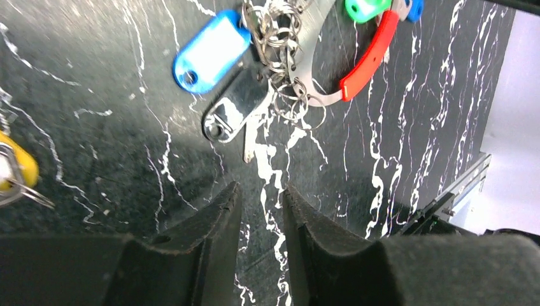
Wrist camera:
Operator: Quick one: tapping the small blue-tagged key seen at x=205, y=60 to move it nearer the green-tagged key seen at x=358, y=15. right or left side, as seen in the image?
Robot: left
Operator: If the small blue-tagged key seen at x=205, y=60 were nudged slightly to the right from the camera's view, would the small blue-tagged key seen at x=205, y=60 and the green-tagged key seen at x=358, y=15 end up closer together or further apart?
Robot: closer together
